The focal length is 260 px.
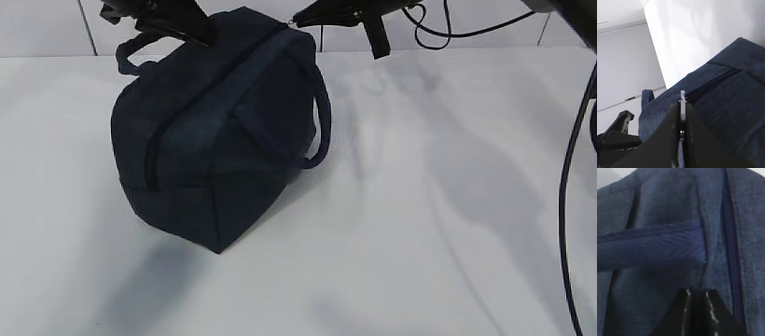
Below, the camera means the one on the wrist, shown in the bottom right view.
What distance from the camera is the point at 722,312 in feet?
0.336

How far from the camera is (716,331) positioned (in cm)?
9.1

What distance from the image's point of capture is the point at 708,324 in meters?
0.098

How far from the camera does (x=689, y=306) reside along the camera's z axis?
0.104m

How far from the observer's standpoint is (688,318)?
0.100 meters
